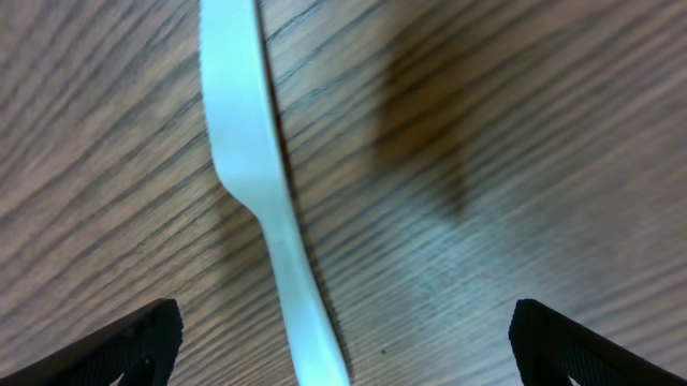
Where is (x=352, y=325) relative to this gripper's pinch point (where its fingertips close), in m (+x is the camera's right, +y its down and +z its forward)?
(0.005, 0.019, 0.044)

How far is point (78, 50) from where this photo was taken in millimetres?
104

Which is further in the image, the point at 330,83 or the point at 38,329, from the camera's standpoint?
the point at 38,329

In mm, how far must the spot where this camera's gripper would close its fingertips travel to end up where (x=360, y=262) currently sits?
35

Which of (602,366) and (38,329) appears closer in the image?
(602,366)

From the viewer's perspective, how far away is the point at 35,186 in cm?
12.2

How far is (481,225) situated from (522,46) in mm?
57

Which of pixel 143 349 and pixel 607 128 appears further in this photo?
pixel 607 128

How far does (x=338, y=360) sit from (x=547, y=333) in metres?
0.088

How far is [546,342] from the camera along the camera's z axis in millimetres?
78

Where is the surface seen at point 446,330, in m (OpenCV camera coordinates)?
(0.042, 0.055, 0.138)

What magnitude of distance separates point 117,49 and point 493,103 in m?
0.114

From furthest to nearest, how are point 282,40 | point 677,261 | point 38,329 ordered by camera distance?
1. point 38,329
2. point 677,261
3. point 282,40

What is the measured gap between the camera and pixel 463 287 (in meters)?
0.130

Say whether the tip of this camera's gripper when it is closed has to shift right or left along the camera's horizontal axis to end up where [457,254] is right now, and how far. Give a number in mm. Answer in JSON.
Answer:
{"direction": "right", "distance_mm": 42}

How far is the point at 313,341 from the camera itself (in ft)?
0.452

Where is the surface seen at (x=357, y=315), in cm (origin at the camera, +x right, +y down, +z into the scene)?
(0.7, 4.9, 13.7)

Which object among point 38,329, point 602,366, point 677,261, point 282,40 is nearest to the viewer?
point 602,366

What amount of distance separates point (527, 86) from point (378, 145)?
1.84 inches

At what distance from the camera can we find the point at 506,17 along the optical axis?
95 millimetres

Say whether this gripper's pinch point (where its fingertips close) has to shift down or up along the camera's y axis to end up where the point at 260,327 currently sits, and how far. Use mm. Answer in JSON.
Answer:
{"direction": "down", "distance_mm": 21}

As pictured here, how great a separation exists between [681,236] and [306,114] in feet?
0.436

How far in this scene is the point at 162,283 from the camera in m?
0.136

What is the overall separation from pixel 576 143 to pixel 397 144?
56 millimetres

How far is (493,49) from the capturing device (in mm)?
99

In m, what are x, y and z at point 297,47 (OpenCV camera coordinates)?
(-0.012, -0.042, 0.101)

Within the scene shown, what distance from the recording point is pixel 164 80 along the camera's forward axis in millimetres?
106
